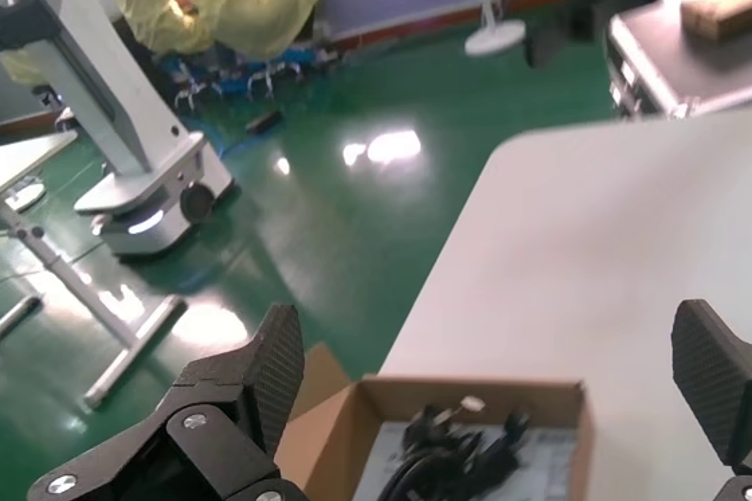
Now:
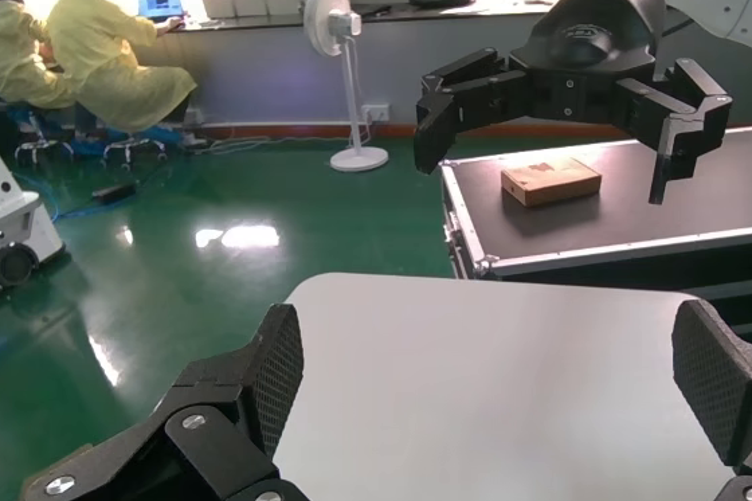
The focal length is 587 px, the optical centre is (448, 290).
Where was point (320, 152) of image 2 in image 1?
[451, 41]
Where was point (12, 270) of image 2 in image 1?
[196, 208]
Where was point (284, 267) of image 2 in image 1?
[437, 166]
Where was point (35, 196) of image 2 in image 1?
[200, 136]
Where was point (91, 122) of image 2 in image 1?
[232, 59]
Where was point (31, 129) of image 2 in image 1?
[183, 77]
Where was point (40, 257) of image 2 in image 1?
[216, 193]
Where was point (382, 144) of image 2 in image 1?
[517, 17]
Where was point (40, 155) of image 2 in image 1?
[195, 100]
